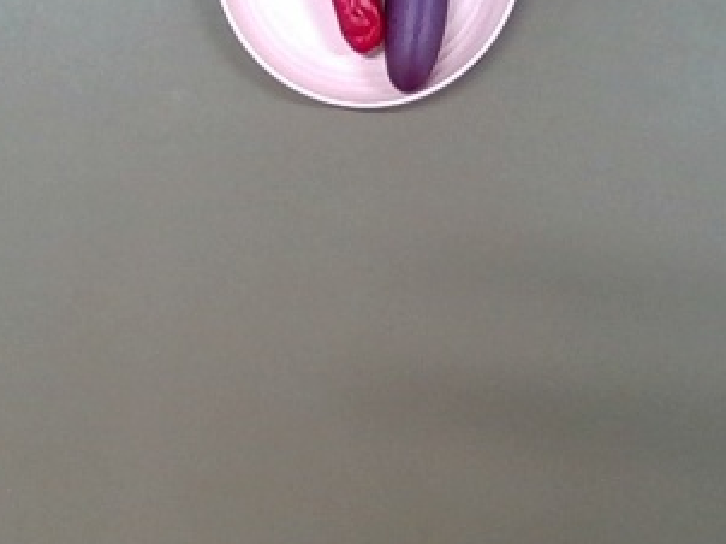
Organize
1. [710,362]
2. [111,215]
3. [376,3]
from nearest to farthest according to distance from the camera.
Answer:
[376,3]
[111,215]
[710,362]

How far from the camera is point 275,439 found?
0.67 meters

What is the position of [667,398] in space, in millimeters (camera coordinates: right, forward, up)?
(214, 680, -89)

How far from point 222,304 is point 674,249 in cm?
31.5

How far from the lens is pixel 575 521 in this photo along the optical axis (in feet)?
2.27

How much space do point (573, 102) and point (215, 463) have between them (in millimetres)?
354

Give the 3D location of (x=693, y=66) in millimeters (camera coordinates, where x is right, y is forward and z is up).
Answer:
(219, 642, 138)

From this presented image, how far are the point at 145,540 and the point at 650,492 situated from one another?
368 millimetres

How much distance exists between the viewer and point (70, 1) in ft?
1.98

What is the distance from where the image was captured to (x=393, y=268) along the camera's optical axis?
0.65 m

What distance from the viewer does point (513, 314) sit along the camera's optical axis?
0.66m

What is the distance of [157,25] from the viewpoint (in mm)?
611

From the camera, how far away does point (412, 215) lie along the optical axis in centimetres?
64.5

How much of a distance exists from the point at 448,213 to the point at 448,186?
18 mm

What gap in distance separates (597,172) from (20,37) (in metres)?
0.40

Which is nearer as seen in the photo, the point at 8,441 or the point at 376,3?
the point at 376,3

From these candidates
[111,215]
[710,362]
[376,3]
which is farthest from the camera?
[710,362]

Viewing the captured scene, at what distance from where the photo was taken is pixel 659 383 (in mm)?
678

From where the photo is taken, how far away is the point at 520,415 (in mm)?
675

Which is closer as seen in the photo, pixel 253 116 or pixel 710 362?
pixel 253 116

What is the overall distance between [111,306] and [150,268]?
3.9 cm

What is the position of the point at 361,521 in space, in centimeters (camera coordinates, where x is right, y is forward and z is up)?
(-0.2, 68.0, -18.1)

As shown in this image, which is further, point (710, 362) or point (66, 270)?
point (710, 362)
